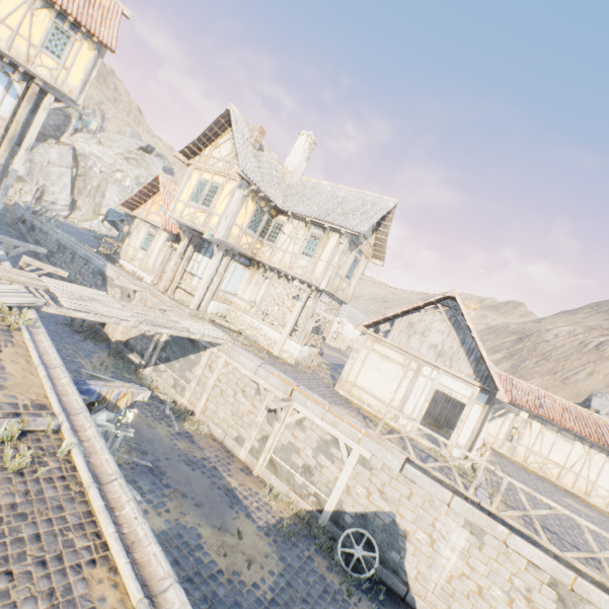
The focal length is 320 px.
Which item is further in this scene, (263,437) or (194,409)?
(194,409)

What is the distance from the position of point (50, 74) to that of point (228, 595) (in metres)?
20.6

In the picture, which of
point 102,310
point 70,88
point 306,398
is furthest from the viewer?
point 70,88

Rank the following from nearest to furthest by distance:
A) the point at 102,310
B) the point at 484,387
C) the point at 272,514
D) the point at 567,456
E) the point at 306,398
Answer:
the point at 102,310 → the point at 272,514 → the point at 306,398 → the point at 484,387 → the point at 567,456

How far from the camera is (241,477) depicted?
36.7ft

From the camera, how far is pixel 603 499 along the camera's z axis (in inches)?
678

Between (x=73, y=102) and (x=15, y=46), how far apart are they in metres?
2.55

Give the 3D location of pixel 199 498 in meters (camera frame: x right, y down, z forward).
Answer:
(-3.02, 5.51, 9.35)

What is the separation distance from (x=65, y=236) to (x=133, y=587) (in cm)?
2384

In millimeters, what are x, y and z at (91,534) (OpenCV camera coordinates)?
(-2191, 2358, 3365)

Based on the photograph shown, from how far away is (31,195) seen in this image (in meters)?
41.4

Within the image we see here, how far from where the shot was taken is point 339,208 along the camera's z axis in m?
17.0

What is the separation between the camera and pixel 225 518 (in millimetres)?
9089

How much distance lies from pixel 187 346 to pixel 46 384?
371 inches

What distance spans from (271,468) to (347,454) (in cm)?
298

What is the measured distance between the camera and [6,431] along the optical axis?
3.97m

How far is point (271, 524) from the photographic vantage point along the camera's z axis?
31.8 feet

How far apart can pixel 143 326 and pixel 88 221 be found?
142ft

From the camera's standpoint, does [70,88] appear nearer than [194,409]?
No

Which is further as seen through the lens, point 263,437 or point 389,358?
point 389,358

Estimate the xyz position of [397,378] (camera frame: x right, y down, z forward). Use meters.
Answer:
(3.96, 3.13, 13.93)

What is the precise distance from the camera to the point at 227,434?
12.8 meters

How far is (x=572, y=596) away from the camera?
793 cm
